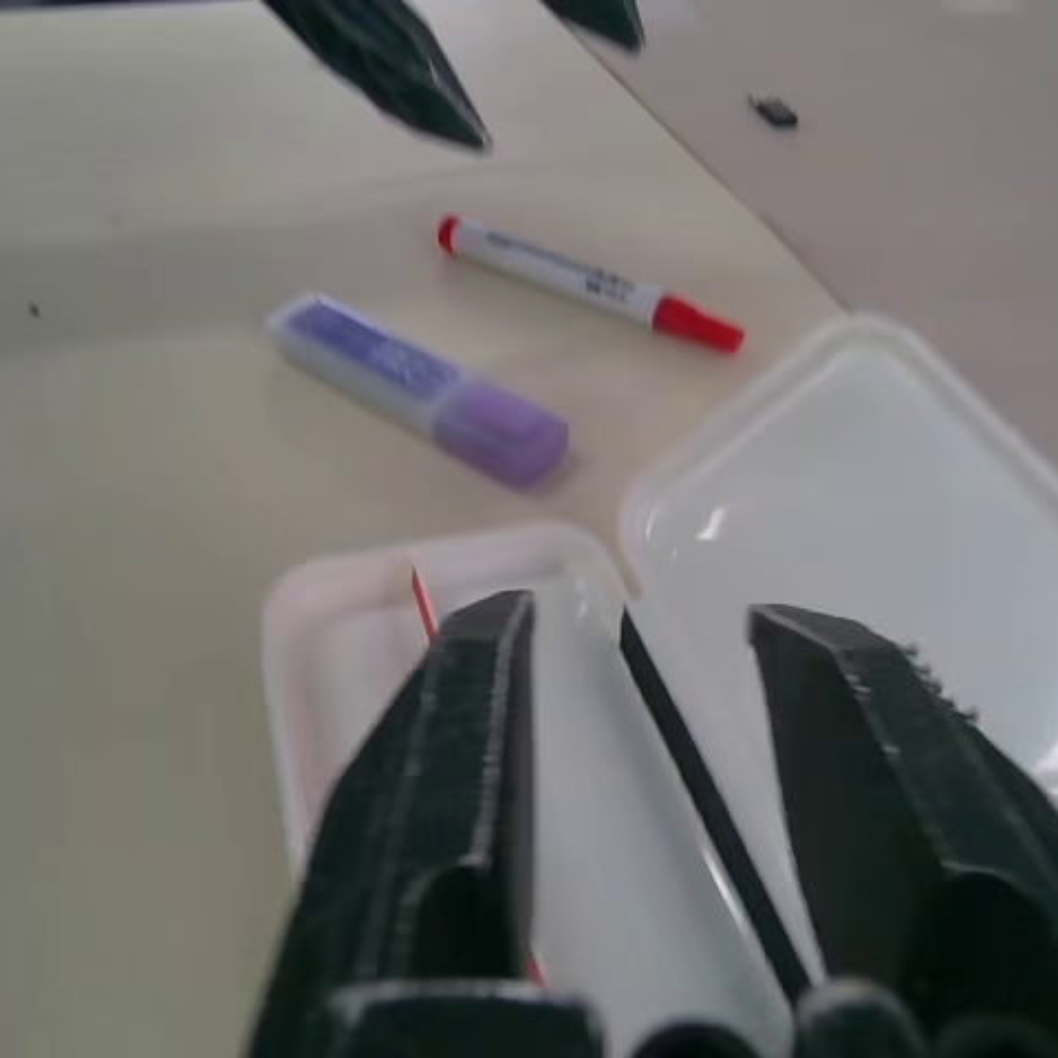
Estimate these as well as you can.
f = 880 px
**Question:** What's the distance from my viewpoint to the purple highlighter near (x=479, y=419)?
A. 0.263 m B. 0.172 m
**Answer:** A.

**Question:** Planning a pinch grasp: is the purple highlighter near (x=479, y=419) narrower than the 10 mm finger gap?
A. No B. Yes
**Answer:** A.

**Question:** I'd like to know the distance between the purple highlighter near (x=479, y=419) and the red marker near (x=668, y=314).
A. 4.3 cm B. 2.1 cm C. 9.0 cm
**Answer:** C.

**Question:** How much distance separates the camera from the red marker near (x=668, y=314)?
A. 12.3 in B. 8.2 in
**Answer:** A.

